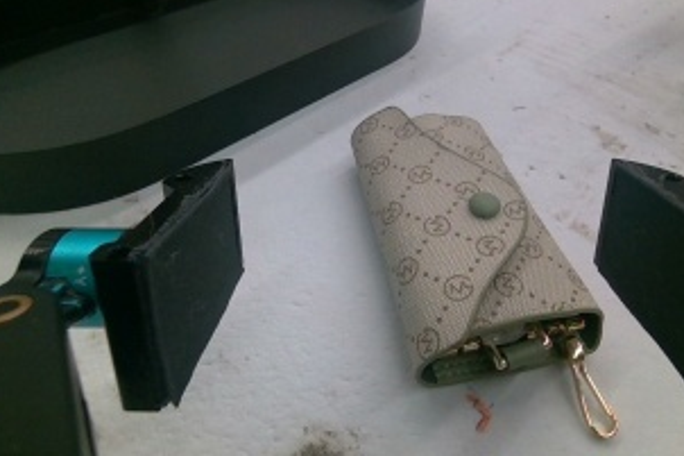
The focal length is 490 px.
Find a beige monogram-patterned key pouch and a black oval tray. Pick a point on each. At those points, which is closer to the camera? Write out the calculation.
Beige monogram-patterned key pouch: pixel (494, 300), depth ~ 14.1 cm
Black oval tray: pixel (84, 76), depth ~ 25.5 cm
Depths: 14.1 < 25.5
Answer: beige monogram-patterned key pouch
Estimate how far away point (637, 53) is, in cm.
32.7
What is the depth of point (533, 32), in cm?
34.3
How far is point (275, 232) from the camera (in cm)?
18.9
